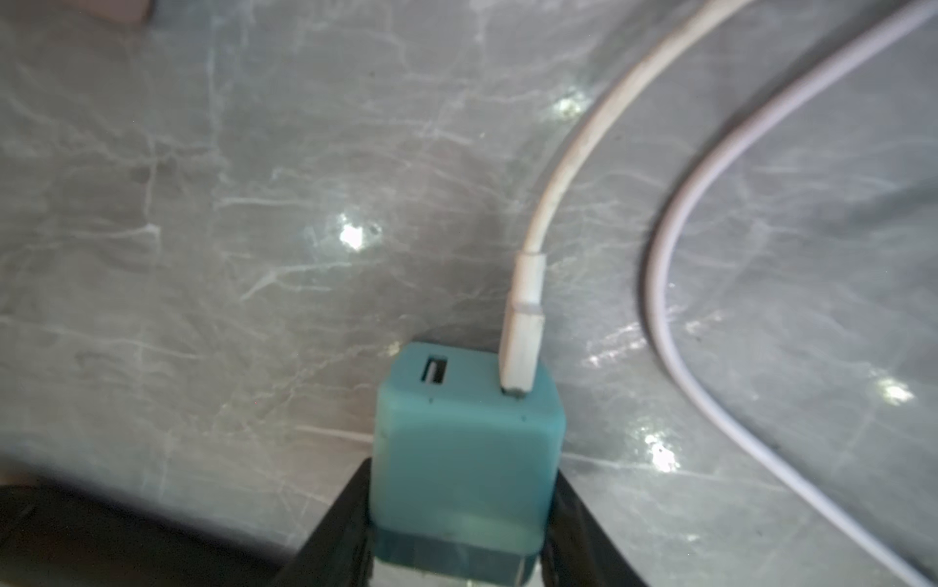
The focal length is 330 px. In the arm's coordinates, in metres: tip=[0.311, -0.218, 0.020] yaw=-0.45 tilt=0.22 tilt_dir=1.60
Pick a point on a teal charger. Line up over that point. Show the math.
Teal charger: pixel (467, 432)
Where the gripper would land: (459, 474)
Offset right in the picture ≈ 0.004 m
Offset up in the picture ≈ 0.029 m
Picture right, in the arm's axes = (cos(yaw), sin(yaw)) = (cos(-0.45), sin(-0.45)) = (0.900, -0.435)
Picture up, in the arm's axes = (-sin(yaw), cos(yaw)) = (0.435, 0.900)
Move = offset right * picture right + offset up * picture up = 0.004 * (0.900, -0.435) + 0.029 * (0.435, 0.900) = (0.016, 0.024) m
Goal = tip + move = (0.311, -0.218) + (0.016, 0.024) = (0.327, -0.194) m
Distance to move = sqrt(0.016^2 + 0.024^2) = 0.029 m
Lined up before moving (within 0.02 m)? 0.029 >= 0.02, so no
